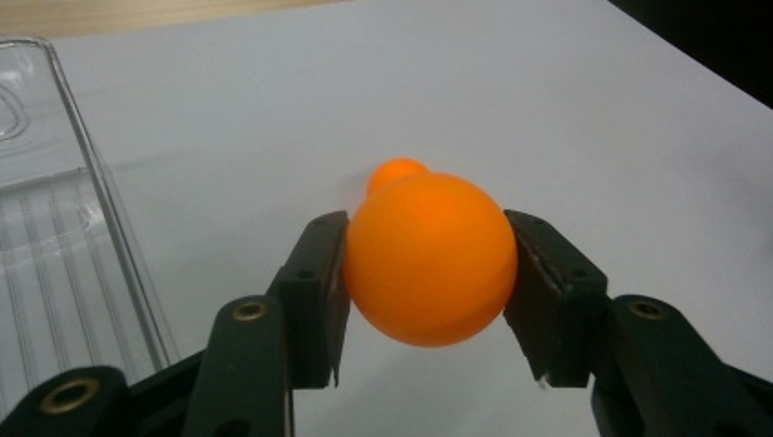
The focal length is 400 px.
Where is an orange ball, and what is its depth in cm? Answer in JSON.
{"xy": [431, 261], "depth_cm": 6.9}
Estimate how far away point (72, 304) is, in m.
0.168
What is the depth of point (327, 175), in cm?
24.0
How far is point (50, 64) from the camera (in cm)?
23.5
